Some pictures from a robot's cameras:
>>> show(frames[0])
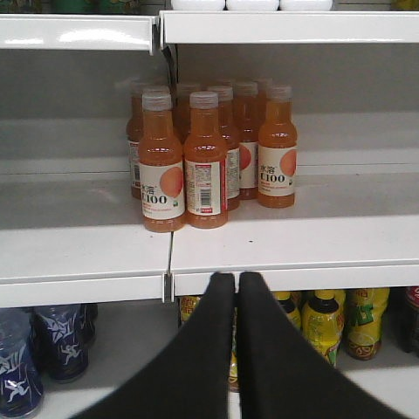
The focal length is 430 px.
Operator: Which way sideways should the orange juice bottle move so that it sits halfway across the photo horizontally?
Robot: left
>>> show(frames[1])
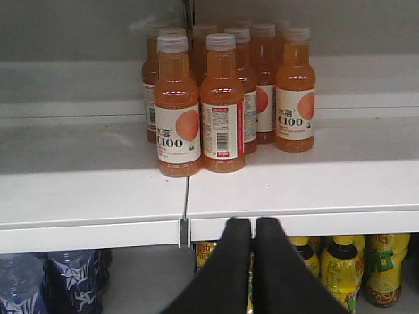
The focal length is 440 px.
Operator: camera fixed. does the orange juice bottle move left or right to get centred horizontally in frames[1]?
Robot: left
